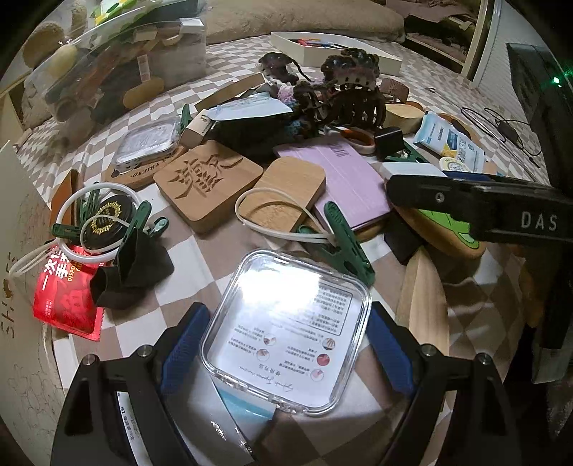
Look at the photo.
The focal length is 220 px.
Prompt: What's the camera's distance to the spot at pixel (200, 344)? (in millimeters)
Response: 101

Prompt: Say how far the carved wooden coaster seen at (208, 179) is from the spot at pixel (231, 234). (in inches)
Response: 1.8

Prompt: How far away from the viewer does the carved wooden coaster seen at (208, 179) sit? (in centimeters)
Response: 14.5

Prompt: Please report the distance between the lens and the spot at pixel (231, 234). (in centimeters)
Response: 13.9

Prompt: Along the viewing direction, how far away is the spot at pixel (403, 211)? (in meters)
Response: 0.121

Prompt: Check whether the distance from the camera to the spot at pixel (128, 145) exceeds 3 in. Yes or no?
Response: yes

